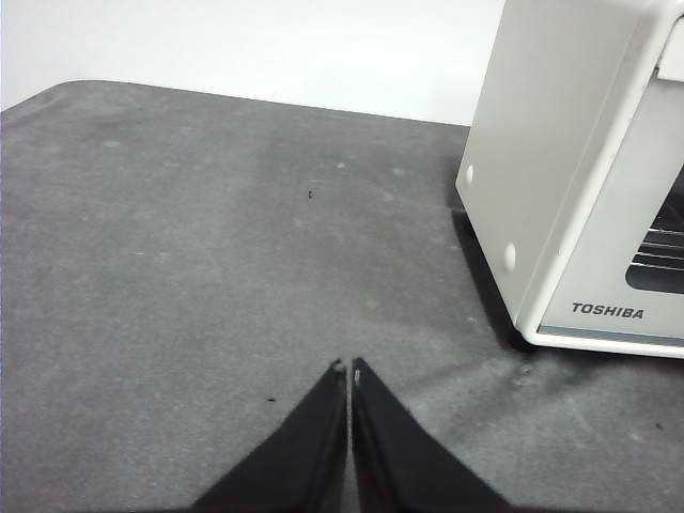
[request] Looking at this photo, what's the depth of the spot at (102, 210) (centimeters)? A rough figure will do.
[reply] Approx. 40 cm.
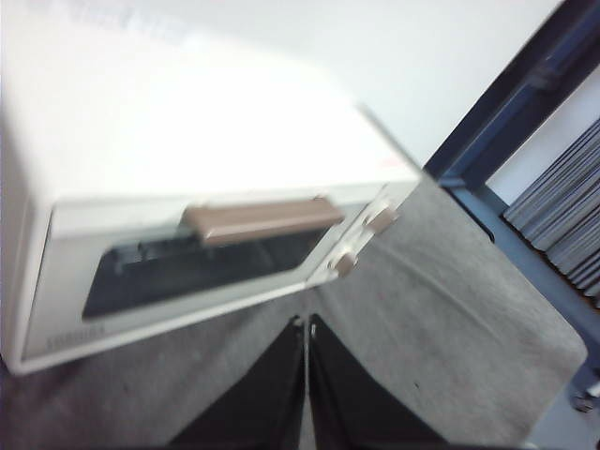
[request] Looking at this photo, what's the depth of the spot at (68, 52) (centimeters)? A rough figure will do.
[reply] Approx. 29 cm.
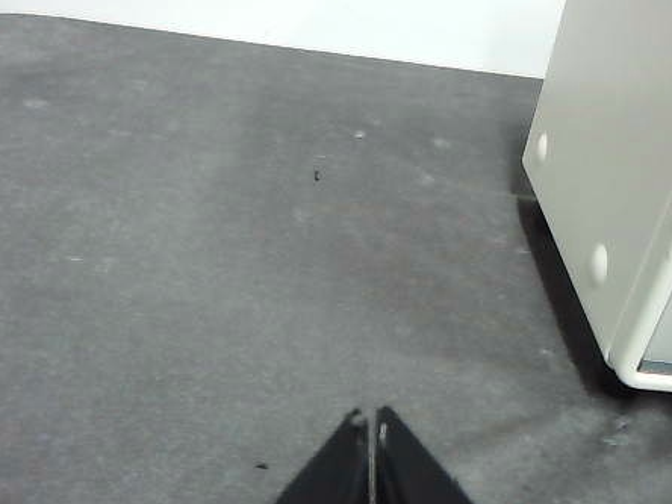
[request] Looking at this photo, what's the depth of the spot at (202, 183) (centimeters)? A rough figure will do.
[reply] Approx. 45 cm.
